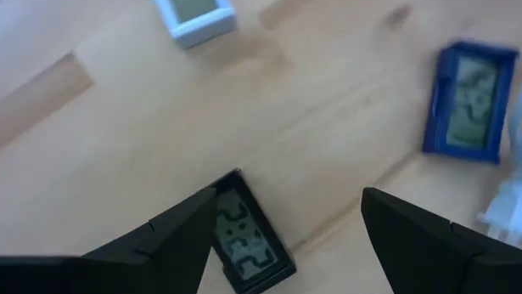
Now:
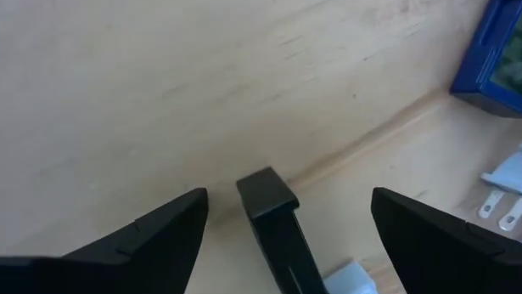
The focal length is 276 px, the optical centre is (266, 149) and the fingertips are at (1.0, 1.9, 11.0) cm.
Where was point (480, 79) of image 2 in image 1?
[437, 142]
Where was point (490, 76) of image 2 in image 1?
[445, 139]
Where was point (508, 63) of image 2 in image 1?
[459, 127]
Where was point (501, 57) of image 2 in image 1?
[450, 124]
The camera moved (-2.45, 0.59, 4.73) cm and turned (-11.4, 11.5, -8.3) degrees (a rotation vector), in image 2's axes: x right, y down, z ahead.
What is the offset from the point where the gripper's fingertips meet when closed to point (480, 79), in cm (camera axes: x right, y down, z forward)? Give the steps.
In image 1: (437, 142)
Lens distortion: small
With the camera's turn undone = (437, 142) rotated by (11.4, -11.5, 8.3) degrees = (373, 109)
Parallax in x = 373 - 480 = -107 px
Pixels from centre = 373 - 266 = 107 px
Depth = (focal length · move right - pixels from centre · move ahead) / parallax = (276 · (-2.45) - 107 · 4.73) / (-107) = (-676.2 - 506.11) / (-107) = -1182.31 / (-107) = 11.0 cm
Right of the camera ≈ 8.7 cm
Down from the camera ≈ -2.8 cm
Offset = (right, down, depth) - fingertips = (8.7, -2.8, 11.0) - (1.0, 1.9, 11.0) = (7.7, -4.7, 0.0) cm
Would closing now pinch that exact spot? no
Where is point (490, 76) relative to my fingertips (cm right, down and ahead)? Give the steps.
In image 1: (445, 139)
Lens distortion: small
With the camera's turn undone = (445, 139) rotated by (11.4, -11.5, 8.3) degrees = (380, 107)
Parallax in x = 380 - 490 = -110 px
Pixels from centre = 380 - 266 = 114 px
Depth = (focal length · move right - pixels from centre · move ahead) / parallax = (276 · (-2.45) - 114 · 4.73) / (-110) = (-676.2 - 539.22) / (-110) = -1215.42 / (-110) = 11.0 cm
Right of the camera = (x - centre x) · depth / focal length = (490 - 266) · 11.0 / 276 = 8.9 cm
Down from the camera = (y - centre y) · depth / focal length = (76 - 149) · 11.0 / 276 = -2.9 cm
Offset = (right, down, depth) - fingertips = (8.9, -2.9, 11.0) - (1.0, 1.9, 11.0) = (7.9, -4.8, 0.0) cm
Would closing now pinch that exact spot? no
